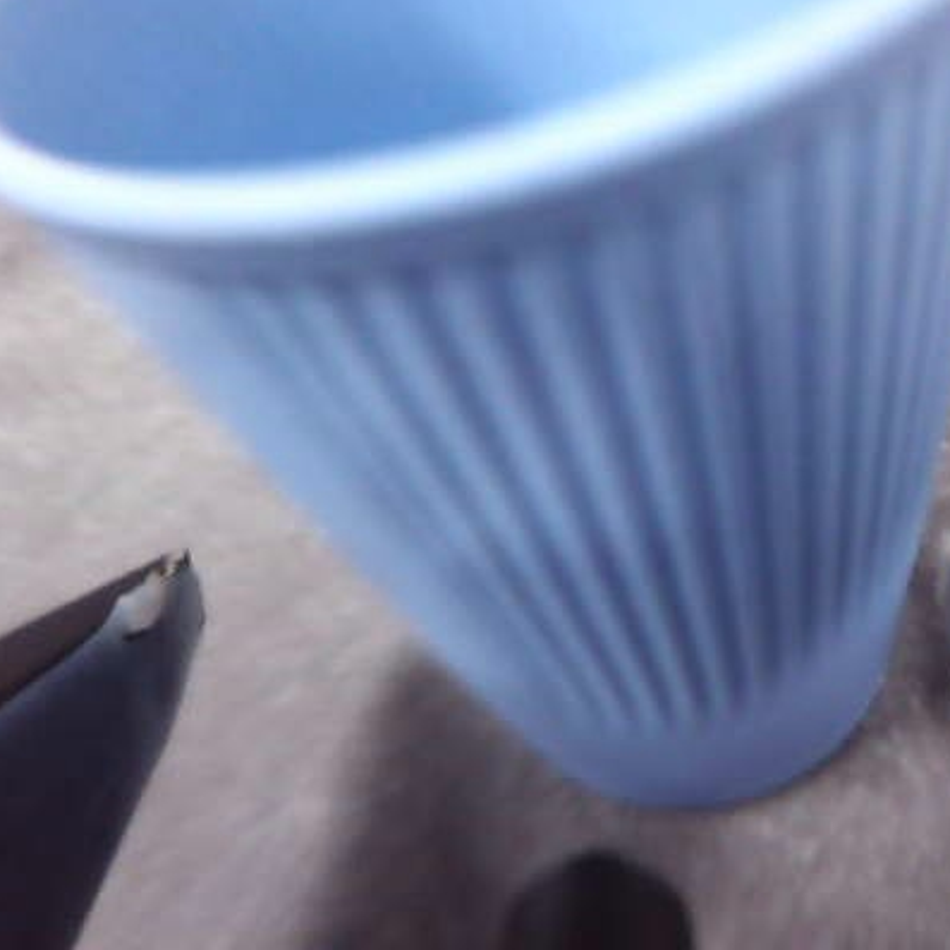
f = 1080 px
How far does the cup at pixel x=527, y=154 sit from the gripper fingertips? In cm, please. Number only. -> 9.1
